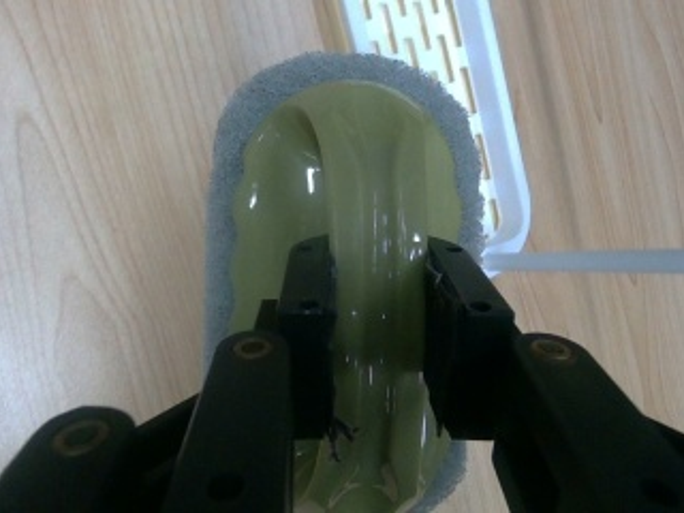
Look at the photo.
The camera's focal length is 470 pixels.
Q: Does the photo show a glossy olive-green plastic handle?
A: Yes.
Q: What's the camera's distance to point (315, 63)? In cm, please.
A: Roughly 12.8 cm from the viewpoint.
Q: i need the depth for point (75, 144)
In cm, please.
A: Maybe 16.5 cm.
